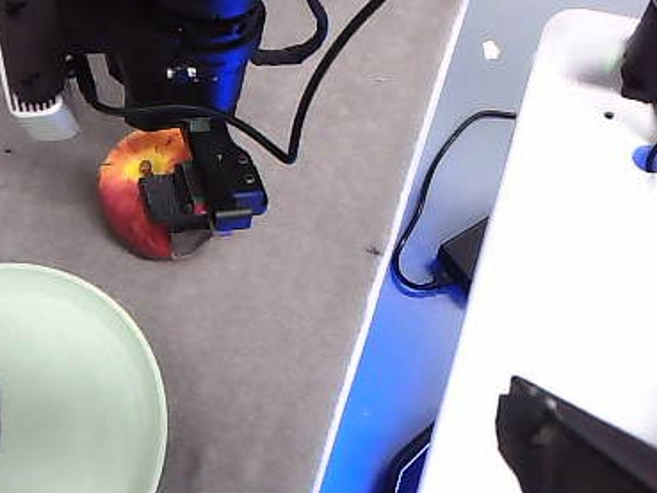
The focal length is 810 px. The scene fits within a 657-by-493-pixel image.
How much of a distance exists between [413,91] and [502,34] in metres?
1.03

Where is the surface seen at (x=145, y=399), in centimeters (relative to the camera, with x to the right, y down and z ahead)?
(-10.1, 8.4, 43.8)

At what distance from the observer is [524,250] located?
485 mm

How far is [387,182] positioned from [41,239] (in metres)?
0.22

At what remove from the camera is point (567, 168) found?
0.51 meters

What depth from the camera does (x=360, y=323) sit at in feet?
1.55

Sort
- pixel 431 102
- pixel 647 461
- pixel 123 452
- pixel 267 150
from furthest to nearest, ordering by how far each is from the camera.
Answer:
1. pixel 431 102
2. pixel 267 150
3. pixel 123 452
4. pixel 647 461

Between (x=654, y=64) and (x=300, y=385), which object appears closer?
(x=300, y=385)

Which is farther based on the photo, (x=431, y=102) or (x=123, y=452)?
(x=431, y=102)

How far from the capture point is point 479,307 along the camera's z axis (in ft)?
1.54

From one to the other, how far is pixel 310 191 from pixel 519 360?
0.16 metres

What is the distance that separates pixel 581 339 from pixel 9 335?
325 mm

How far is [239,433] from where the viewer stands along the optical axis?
444 mm

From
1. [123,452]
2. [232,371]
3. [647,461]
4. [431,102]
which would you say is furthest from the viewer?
[431,102]

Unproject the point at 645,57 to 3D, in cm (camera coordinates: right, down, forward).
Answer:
(18.8, -11.3, 50.4)

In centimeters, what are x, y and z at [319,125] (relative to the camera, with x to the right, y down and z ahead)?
(-0.6, -7.9, 53.0)

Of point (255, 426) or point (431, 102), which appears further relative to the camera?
point (431, 102)

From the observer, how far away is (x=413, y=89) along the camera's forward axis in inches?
21.36

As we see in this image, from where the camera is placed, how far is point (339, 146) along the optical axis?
52.3 centimetres

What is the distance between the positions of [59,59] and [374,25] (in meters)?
0.28

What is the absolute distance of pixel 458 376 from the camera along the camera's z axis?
1.488ft

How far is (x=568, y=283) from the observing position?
0.48 m

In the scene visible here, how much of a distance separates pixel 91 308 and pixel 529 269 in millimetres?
253
